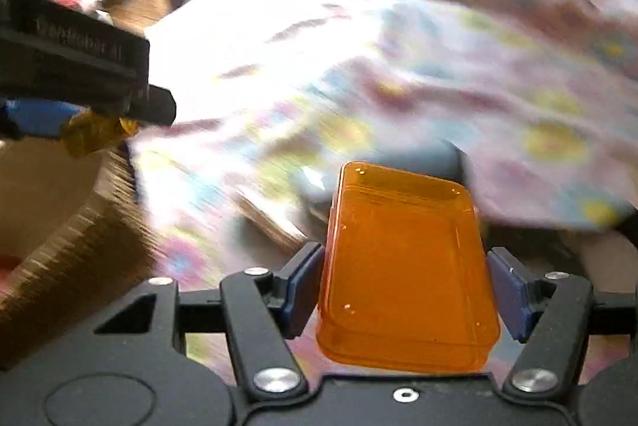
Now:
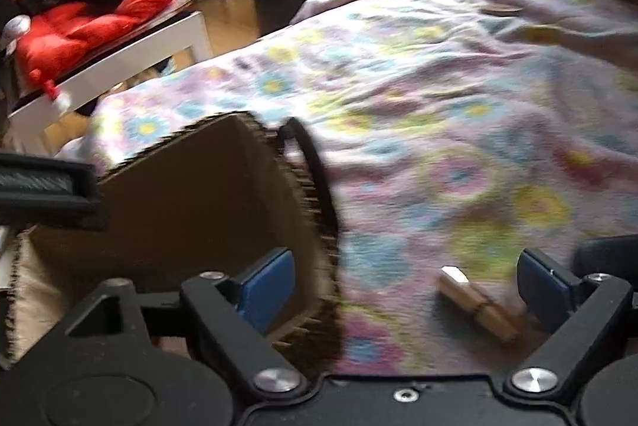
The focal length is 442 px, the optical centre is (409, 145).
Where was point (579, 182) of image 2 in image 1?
[388, 110]
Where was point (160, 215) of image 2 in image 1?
[39, 172]
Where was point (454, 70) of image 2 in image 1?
[306, 29]
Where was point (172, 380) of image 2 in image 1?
on the gripper
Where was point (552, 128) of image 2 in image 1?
[371, 66]
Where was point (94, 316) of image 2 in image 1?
on the gripper
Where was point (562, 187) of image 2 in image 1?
[371, 116]
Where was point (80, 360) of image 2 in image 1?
on the gripper
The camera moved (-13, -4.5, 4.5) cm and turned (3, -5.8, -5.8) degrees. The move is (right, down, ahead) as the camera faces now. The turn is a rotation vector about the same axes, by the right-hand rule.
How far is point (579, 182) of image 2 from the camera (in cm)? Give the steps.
In image 1: (388, 110)
Lens distortion: too large to triangulate
Estimated depth ≈ 38.1 cm
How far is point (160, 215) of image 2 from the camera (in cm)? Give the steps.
In image 1: (39, 172)
Lens distortion: too large to triangulate
Estimated depth ≈ 29.5 cm
